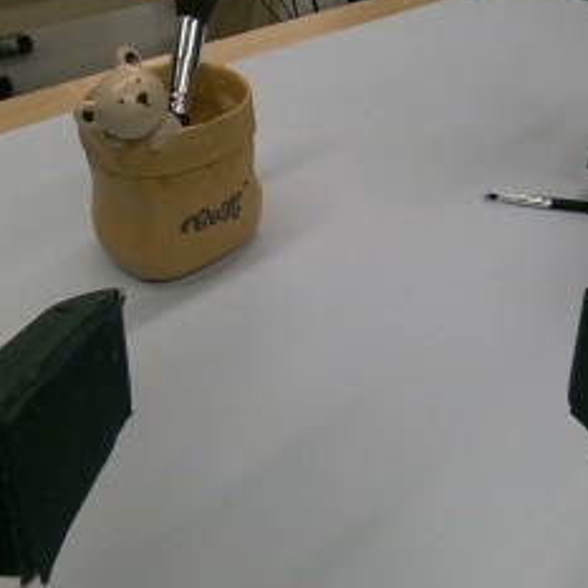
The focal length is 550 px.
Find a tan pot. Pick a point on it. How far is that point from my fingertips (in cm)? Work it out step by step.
Where the fingertips would meet: pixel (340, 321), depth ~ 11.4 cm
Tan pot: pixel (175, 193), depth ~ 23.8 cm
Ahead = object depth - fingertip depth = 23.8 - 11.4 = 12.4 cm
Right of the fingertips ~ -6.1 cm
Down from the fingertips ~ -4.8 cm
Straight-line distance = sqrt(ahead**2 + right**2 + down**2) = sqrt(12.4**2 + (-6.1)**2 + (-4.8)**2) = 14.6 cm
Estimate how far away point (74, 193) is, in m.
0.325
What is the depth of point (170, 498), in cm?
19.3
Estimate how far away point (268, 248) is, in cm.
29.0
